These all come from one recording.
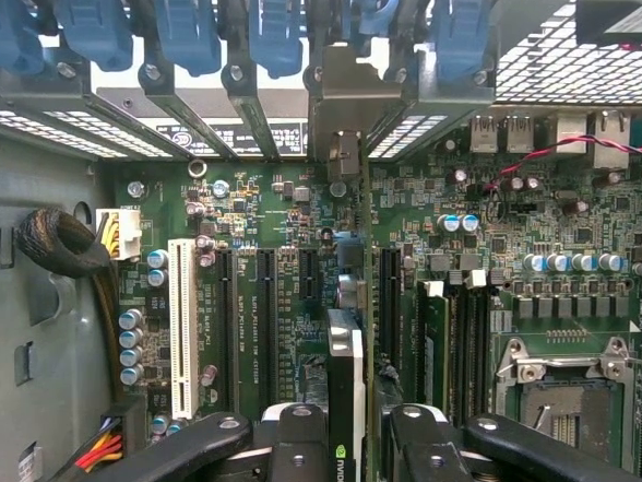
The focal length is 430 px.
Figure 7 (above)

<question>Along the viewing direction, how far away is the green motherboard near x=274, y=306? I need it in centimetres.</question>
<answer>About 21.7 cm.</answer>
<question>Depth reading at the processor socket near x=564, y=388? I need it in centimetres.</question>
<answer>Estimated at 22.2 cm.</answer>
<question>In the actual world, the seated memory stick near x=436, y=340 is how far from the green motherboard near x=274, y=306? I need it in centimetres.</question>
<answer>Straight line: 8.0 cm.</answer>
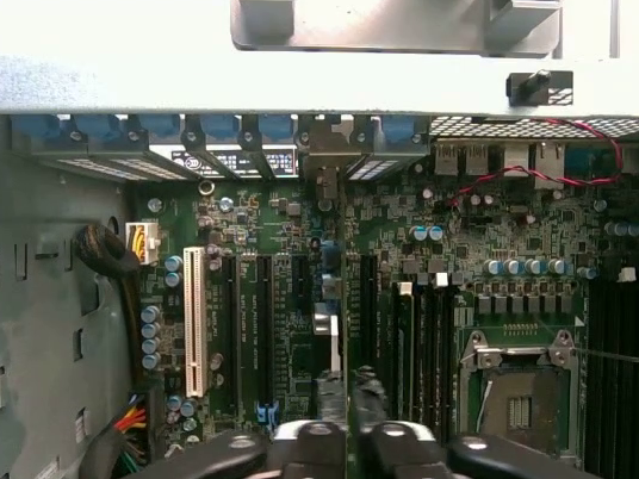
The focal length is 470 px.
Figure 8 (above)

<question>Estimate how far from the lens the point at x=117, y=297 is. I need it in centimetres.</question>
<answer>Its depth is about 26.5 cm.</answer>
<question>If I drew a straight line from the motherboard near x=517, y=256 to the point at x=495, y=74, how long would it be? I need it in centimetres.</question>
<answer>Best guess: 17.9 cm.</answer>
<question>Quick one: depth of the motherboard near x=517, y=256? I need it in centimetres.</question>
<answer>Somewhere near 28.5 cm.</answer>
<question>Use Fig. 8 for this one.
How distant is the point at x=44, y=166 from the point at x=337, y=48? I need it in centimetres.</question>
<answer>About 18.3 cm apart.</answer>
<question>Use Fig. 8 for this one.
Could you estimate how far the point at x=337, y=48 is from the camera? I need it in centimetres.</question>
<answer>29.3 cm from the camera.</answer>
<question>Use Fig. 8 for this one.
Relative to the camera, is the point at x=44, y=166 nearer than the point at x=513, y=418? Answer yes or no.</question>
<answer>Yes</answer>
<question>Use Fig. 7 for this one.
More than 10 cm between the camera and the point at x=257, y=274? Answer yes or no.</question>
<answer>Yes</answer>
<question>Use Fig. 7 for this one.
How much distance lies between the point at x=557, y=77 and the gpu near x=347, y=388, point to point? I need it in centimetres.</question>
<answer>Roughly 13.0 cm.</answer>
